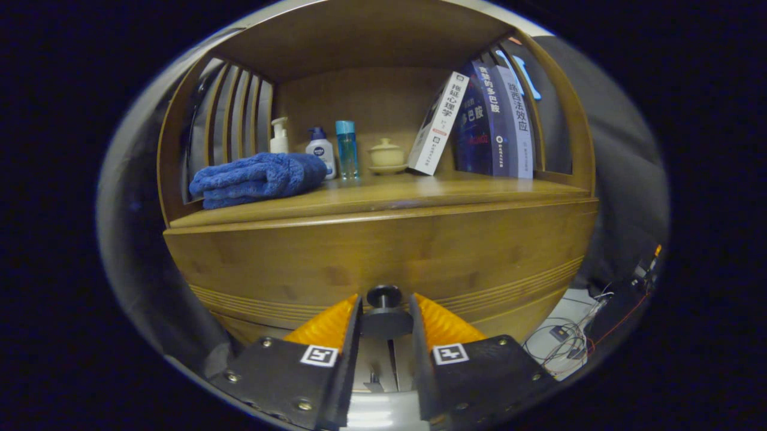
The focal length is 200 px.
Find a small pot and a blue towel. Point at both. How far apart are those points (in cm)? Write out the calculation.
Small pot: pixel (387, 154), depth ~ 35.9 cm
Blue towel: pixel (267, 175), depth ~ 17.7 cm
Gap in the image plane ~ 15.9 cm
Depth gap = 35.9 - 17.7 = 18.2 cm
Total distance = sqrt(gap in the image plane**2 + depth gap**2) = sqrt(15.9**2 + 18.2**2) = 24.2 cm
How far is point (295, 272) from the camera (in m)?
0.14
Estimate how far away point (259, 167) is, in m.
0.17
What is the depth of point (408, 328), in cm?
11.1
